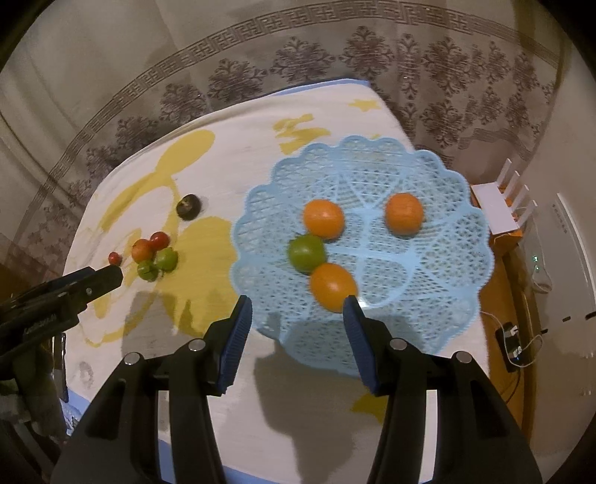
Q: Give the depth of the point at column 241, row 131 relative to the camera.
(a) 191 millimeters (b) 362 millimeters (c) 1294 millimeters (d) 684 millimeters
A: b
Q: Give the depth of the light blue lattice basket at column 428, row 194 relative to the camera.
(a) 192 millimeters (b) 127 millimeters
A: a
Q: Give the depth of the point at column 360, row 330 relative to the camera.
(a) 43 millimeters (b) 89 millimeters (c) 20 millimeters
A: b
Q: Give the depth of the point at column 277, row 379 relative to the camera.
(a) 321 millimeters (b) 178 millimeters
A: b
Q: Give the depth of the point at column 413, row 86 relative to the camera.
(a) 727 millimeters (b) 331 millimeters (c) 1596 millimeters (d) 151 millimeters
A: b
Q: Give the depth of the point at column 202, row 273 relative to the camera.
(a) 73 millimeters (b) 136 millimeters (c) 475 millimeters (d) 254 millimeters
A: d
